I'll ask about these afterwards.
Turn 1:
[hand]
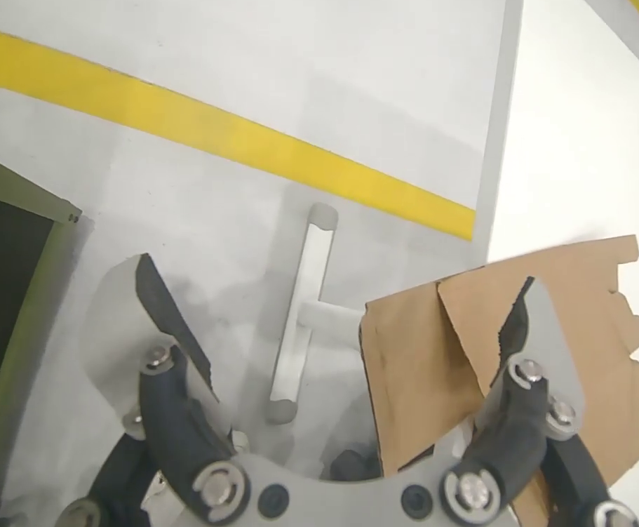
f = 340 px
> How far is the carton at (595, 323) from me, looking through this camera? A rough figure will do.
approximately 21 cm
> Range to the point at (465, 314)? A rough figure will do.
approximately 17 cm
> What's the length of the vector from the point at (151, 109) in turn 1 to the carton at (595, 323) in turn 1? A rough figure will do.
approximately 79 cm
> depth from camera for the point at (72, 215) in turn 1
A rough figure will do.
approximately 52 cm
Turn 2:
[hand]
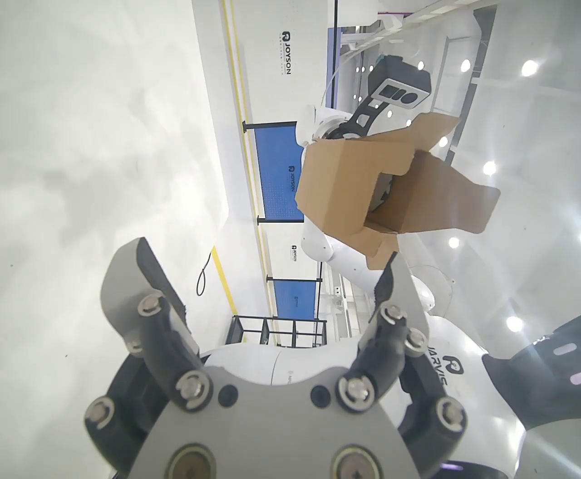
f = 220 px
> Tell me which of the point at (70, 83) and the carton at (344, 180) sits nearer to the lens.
the carton at (344, 180)
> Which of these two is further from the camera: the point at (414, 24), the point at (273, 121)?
the point at (414, 24)
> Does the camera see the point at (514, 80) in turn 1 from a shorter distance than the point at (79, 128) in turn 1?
yes
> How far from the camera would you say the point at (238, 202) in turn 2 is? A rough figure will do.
approximately 274 cm
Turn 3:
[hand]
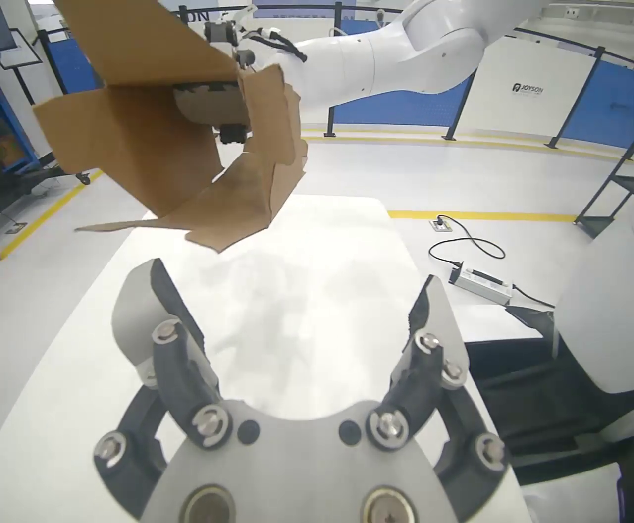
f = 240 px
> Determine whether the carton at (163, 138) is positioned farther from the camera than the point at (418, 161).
no
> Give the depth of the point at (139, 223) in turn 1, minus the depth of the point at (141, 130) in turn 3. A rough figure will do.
53 cm
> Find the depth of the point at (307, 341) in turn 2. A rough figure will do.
approximately 356 cm
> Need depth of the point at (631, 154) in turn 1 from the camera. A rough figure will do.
approximately 24 cm
